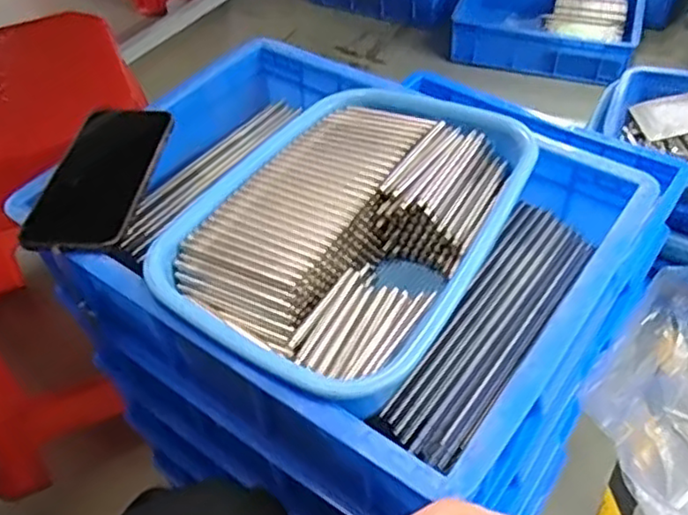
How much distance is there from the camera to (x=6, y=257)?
1036mm

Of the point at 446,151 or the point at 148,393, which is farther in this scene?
the point at 148,393

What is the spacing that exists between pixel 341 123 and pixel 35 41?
1.533 ft

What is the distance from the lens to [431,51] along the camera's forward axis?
1660 millimetres

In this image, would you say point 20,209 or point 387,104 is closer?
point 20,209

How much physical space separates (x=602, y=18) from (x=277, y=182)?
1.33m

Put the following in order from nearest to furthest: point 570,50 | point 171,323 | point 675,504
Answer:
point 171,323 → point 675,504 → point 570,50

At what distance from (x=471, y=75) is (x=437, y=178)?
1.16m

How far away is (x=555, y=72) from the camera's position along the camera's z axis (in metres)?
1.49

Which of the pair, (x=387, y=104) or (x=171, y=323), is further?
(x=387, y=104)

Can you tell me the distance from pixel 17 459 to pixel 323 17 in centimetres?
131.1

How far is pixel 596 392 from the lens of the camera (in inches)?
33.02

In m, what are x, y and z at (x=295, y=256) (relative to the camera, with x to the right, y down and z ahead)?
(-0.034, -0.001, 0.465)

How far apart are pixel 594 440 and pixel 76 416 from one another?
0.66 m

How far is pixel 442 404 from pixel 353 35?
4.769 feet

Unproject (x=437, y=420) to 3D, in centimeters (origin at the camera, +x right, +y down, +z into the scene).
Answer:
(6.2, 10.7, 44.0)

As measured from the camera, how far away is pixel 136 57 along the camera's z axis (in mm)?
1523

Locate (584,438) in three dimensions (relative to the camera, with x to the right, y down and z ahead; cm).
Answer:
(31.0, 23.3, 86.4)

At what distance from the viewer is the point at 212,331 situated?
0.41 metres

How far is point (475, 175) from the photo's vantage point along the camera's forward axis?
53.1 centimetres

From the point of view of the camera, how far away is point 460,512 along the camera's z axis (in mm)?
310

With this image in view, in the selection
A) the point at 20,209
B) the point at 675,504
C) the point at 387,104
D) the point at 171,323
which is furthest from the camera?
the point at 675,504

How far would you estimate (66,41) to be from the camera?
0.82 meters
